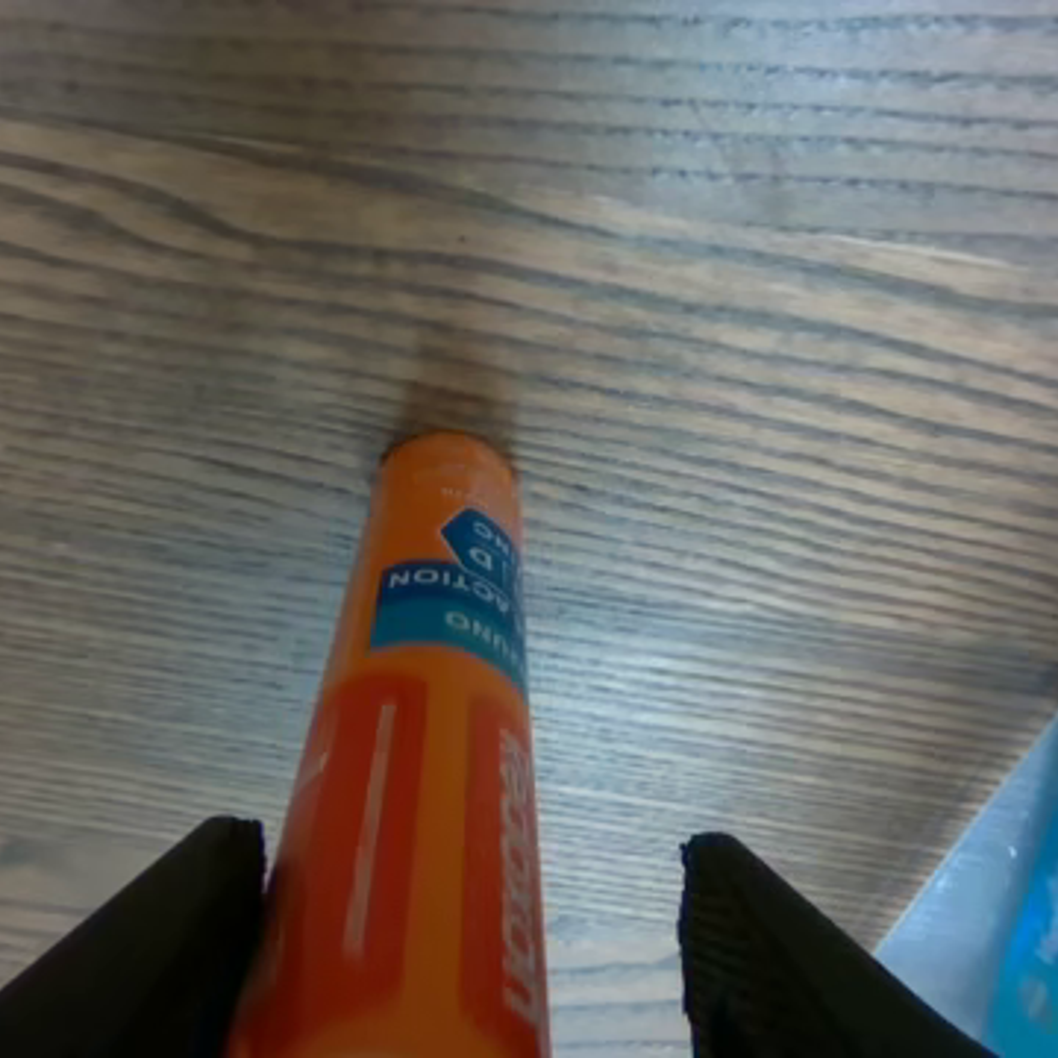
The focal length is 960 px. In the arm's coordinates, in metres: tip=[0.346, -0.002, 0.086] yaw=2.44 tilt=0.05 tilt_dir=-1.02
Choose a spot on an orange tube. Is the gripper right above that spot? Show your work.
Orange tube: at (395, 974)
Where the gripper would land: (488, 498)
Gap right in the image ≈ -0.004 m
Gap up in the image ≈ 0.009 m (as if seen from straight overhead; perspective puts the point's pixel below the landing spot)
Image right, in the arm's axes = (cos(yaw), sin(yaw)) = (cos(2.44), sin(2.44)) = (-0.764, 0.645)
Image up, in the arm's axes = (-sin(yaw), cos(yaw)) = (-0.645, -0.764)
Move = gap right × image right + gap up × image up = -0.004 × (-0.764, 0.645) + 0.009 × (-0.645, -0.764) = (-0.003, -0.009) m
Goal = tip + move = (0.346, -0.002) + (-0.003, -0.009) = (0.343, -0.011) m
Length of the move = √((-0.003)² + (-0.009)²) = 0.009 m
Lined up (within 0.02 m)? 0.009 < 0.02, so yes
